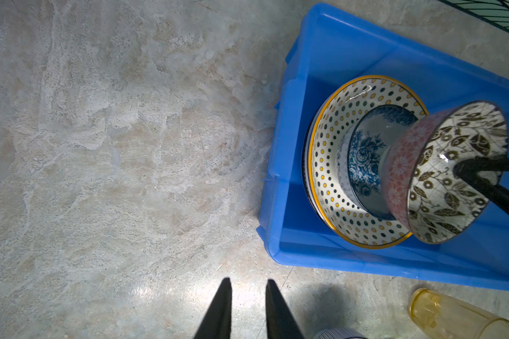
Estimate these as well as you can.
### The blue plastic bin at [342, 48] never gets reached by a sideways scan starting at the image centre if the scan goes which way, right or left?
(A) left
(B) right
(A)

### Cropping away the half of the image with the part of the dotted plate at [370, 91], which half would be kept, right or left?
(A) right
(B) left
(B)

